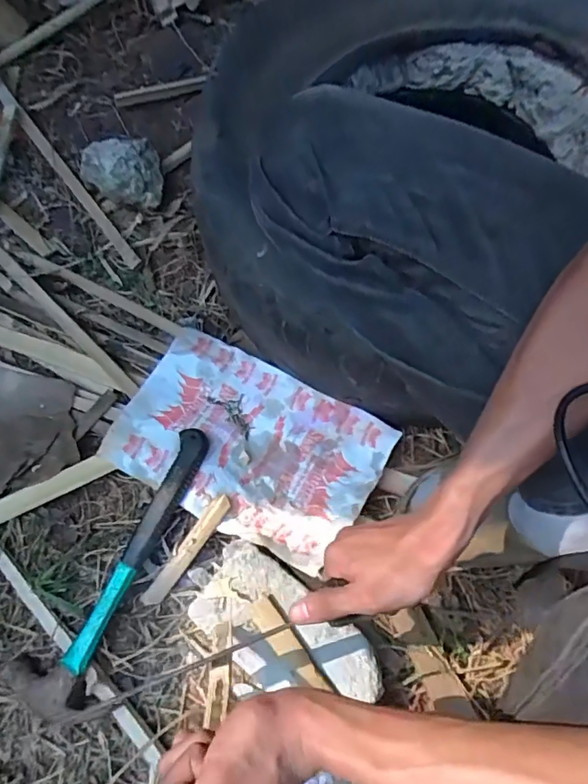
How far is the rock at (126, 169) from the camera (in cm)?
75.1
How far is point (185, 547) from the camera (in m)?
0.590
